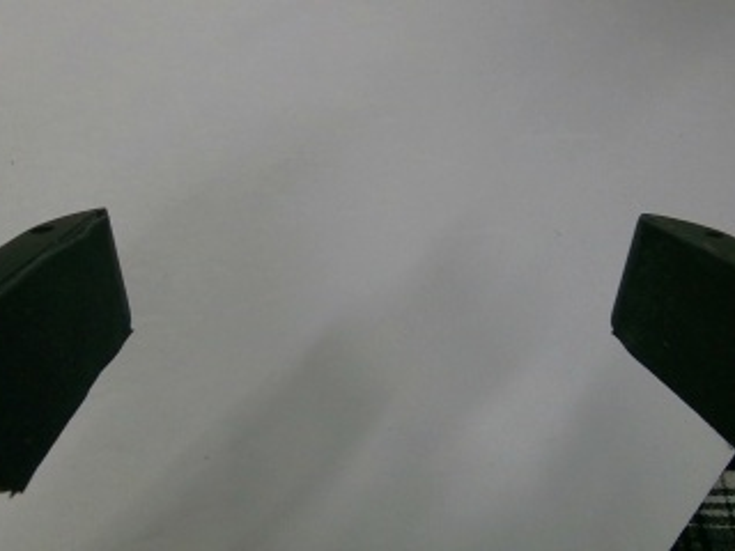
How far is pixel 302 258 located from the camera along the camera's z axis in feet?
0.537

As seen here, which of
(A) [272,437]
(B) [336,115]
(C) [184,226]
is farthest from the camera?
(B) [336,115]

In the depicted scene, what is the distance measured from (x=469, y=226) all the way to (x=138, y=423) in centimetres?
12.1

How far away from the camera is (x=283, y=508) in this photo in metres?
0.132

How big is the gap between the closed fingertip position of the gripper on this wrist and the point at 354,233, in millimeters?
62

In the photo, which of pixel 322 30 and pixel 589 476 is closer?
pixel 589 476

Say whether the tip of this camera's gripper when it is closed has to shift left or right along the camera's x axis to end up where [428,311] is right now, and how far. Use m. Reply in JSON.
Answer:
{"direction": "right", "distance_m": 0.020}

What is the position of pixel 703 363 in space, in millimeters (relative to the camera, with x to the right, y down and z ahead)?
(50, 13, 76)

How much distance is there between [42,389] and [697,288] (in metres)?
0.096

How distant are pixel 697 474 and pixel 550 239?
0.079 meters

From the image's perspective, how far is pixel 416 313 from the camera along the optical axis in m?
0.157

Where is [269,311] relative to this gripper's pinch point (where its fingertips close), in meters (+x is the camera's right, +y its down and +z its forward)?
(-0.030, 0.016, 0.048)

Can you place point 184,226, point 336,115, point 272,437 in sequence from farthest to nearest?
point 336,115, point 184,226, point 272,437

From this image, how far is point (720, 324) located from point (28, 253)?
0.100m

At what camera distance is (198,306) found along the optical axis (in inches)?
6.10

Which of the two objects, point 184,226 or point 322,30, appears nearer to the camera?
point 184,226

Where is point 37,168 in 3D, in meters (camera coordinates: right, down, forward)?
(-0.119, -0.039, 0.173)

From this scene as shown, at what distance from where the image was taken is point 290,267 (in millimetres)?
162

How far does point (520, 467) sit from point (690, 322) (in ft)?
0.255

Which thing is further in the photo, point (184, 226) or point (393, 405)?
point (184, 226)

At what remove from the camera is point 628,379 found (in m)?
0.152

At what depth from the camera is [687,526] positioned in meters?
0.140

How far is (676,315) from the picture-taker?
0.080 metres

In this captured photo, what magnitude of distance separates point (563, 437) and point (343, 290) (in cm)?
7.7

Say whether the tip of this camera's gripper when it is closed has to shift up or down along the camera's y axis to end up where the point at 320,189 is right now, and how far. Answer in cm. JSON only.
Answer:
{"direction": "up", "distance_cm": 2.6}

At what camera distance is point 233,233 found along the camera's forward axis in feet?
0.546

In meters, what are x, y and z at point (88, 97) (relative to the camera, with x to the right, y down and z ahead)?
(-0.109, -0.070, 0.188)
